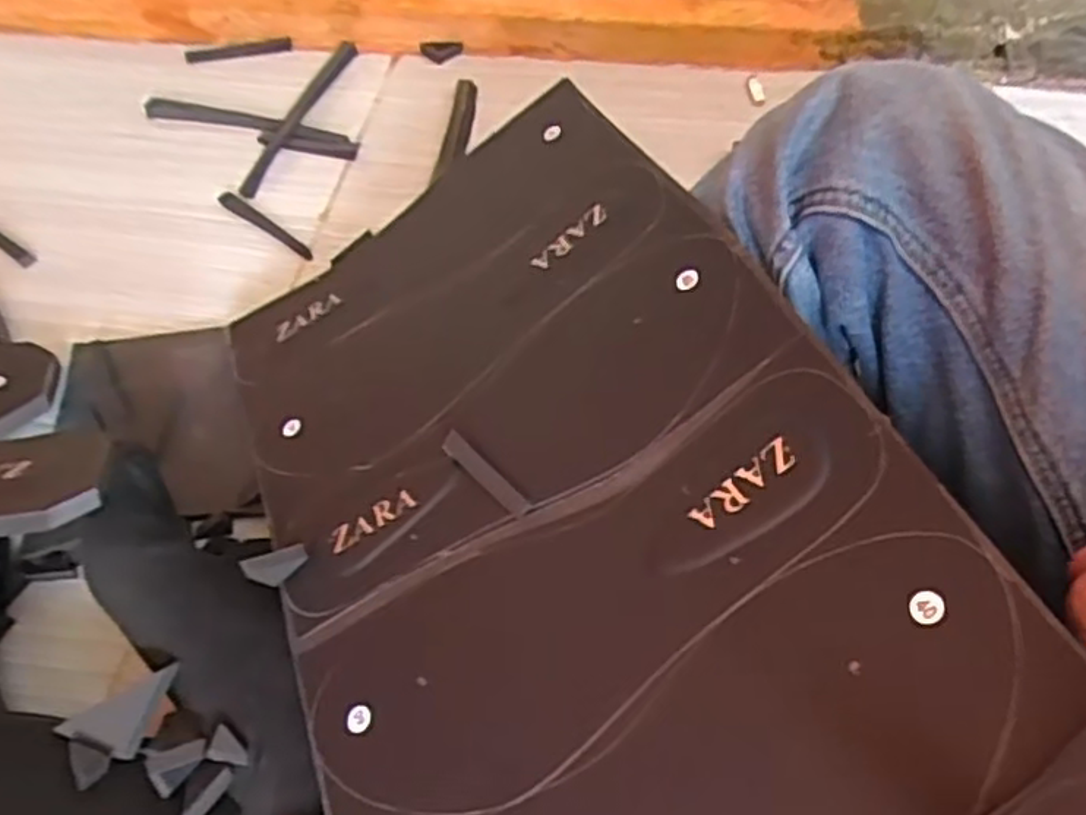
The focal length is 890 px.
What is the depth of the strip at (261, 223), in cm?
63.1
